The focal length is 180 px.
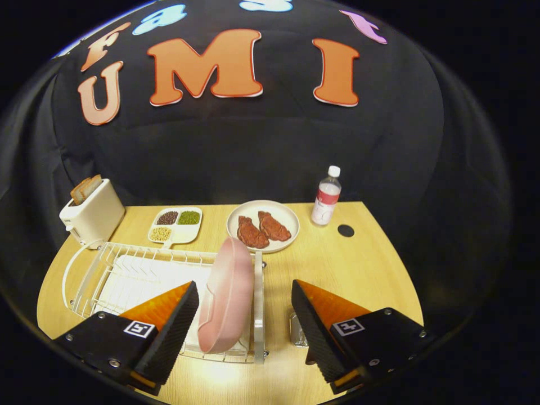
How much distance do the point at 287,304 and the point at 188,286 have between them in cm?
25.5

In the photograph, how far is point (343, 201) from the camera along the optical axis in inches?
27.27

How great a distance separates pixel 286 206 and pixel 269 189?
9.4 cm

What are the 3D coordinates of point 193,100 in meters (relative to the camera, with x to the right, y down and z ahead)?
(-0.210, -0.348, 0.429)

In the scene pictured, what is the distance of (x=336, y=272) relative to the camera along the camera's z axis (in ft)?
1.225

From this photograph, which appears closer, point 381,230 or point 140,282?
point 140,282

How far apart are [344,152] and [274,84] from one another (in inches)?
12.94

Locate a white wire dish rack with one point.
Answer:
[103, 270]

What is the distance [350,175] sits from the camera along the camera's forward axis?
623mm

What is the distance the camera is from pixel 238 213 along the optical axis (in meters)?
0.538

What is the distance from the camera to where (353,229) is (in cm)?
51.2

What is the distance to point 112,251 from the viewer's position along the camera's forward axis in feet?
1.074

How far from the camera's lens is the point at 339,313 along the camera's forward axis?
3.37 inches

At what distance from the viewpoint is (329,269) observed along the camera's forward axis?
381 millimetres

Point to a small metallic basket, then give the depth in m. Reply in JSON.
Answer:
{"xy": [295, 329], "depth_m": 0.221}

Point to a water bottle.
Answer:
(326, 197)

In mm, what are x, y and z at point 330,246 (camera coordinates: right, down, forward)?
(160, 127, 450)

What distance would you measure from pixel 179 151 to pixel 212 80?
0.934 ft

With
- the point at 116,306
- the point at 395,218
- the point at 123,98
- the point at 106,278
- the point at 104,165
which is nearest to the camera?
the point at 116,306

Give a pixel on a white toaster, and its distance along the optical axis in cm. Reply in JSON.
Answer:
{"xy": [93, 214], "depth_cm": 32.5}

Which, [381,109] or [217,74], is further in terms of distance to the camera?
[381,109]

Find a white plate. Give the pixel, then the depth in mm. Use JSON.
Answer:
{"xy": [292, 225], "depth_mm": 499}

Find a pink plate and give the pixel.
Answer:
[226,295]
